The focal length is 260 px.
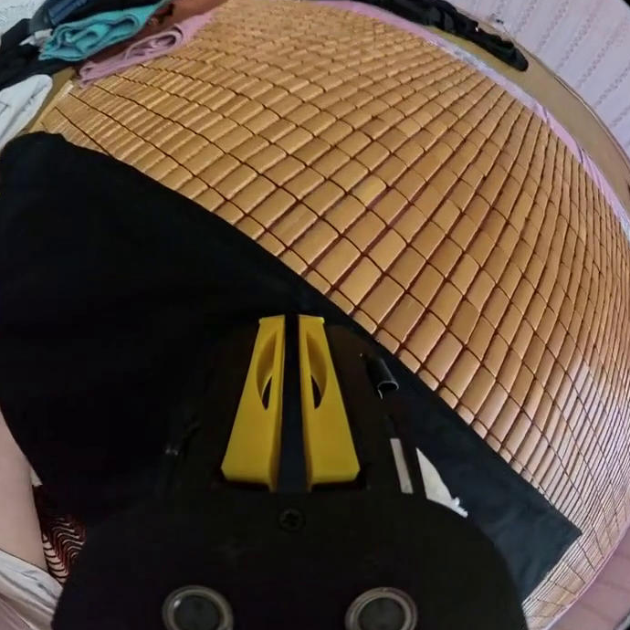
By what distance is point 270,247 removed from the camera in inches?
8.25

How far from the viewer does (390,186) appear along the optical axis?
23.9 centimetres

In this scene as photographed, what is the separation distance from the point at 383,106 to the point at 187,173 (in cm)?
26.0

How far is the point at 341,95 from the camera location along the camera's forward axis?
262 millimetres

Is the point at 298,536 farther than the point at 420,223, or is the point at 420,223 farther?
the point at 420,223

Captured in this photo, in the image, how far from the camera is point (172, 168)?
8.48 inches

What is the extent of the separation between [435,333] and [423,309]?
0.080ft

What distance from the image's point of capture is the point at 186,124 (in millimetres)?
230

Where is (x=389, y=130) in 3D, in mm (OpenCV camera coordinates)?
(93, -221, 256)

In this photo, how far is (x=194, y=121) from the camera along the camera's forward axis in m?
0.232

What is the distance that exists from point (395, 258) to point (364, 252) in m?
0.029

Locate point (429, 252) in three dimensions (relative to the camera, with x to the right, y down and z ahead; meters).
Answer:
(0.110, -0.059, 0.229)

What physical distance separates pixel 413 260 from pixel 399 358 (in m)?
0.090

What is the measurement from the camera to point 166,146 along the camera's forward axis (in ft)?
0.725

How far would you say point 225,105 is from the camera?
9.49 inches

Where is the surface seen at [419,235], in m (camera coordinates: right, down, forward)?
(0.102, -0.077, 0.231)

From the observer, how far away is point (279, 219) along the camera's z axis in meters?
0.216

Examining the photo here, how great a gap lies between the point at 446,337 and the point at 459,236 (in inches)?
4.27

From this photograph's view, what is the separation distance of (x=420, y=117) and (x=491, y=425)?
373 mm

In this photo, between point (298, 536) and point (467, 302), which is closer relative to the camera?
point (298, 536)

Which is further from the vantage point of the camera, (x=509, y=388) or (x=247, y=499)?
(x=509, y=388)
